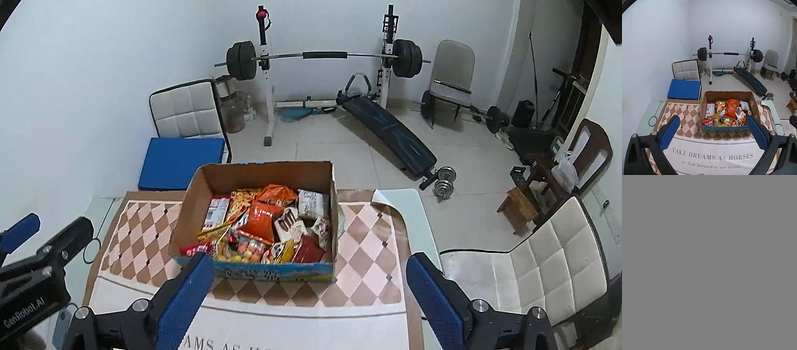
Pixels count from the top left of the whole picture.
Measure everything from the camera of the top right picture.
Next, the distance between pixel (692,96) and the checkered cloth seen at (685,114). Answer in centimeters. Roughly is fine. 48
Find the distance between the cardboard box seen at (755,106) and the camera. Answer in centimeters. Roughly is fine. 47
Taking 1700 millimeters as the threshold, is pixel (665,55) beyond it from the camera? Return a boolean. False
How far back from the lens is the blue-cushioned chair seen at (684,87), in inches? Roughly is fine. 44
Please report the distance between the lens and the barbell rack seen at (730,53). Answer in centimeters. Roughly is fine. 172
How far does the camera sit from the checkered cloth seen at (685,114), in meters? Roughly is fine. 0.57
